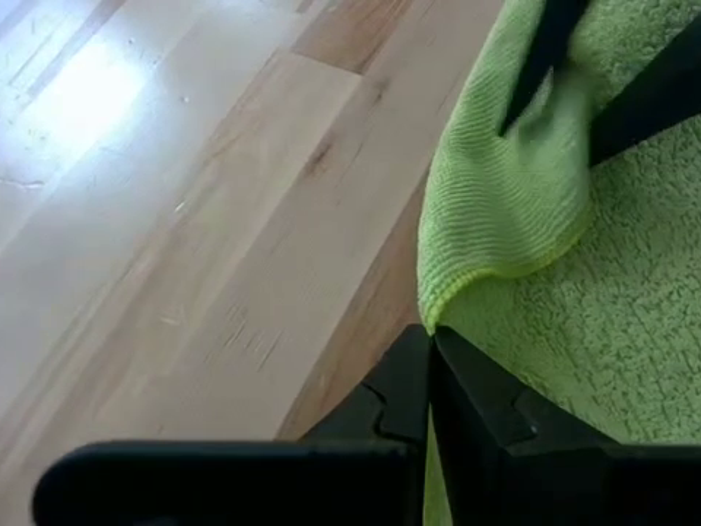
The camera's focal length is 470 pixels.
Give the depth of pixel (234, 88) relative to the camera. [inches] 8 inches
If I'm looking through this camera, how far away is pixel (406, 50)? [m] 0.19 meters
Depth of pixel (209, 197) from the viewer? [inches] 7 inches
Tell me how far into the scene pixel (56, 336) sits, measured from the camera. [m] 0.17 meters
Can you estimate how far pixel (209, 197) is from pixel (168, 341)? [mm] 54 millimeters
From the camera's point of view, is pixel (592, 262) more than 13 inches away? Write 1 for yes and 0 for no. 0
